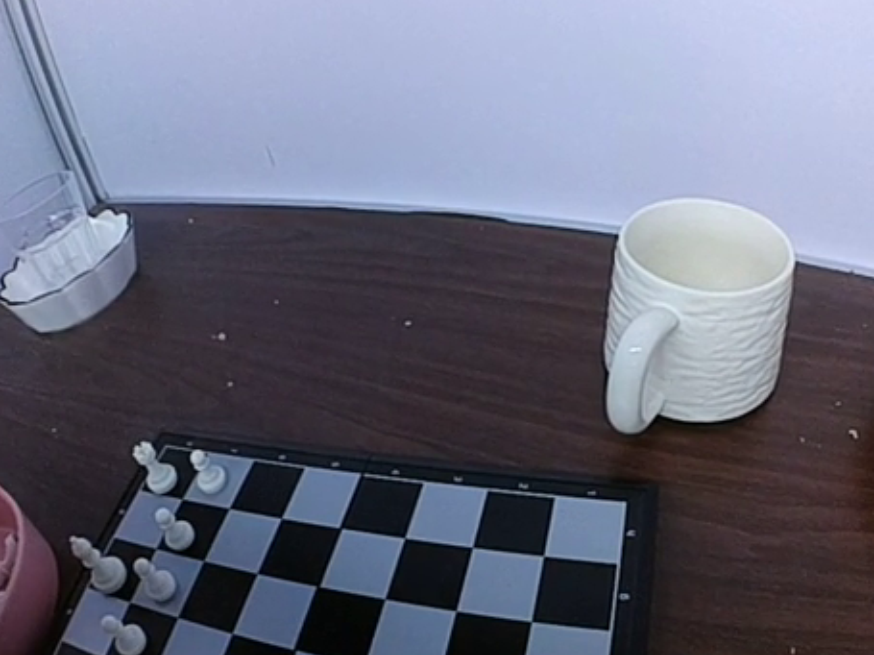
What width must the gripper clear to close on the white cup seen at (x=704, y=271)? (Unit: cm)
9.1 centimeters
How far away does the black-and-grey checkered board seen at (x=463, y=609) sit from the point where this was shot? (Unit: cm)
26.0 centimeters
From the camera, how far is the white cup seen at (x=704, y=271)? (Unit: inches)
13.9 inches
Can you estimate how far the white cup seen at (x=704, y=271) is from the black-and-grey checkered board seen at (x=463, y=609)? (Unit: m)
0.222 meters
